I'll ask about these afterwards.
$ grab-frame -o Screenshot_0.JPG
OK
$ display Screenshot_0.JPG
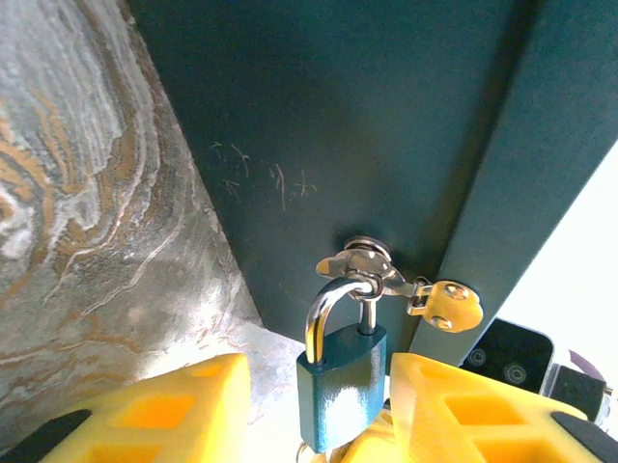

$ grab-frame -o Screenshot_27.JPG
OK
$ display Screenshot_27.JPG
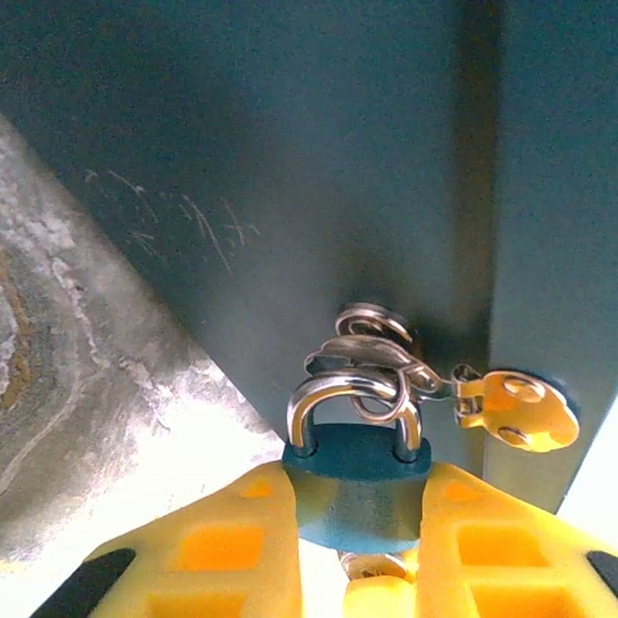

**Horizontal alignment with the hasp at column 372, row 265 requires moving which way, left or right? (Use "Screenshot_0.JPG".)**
right

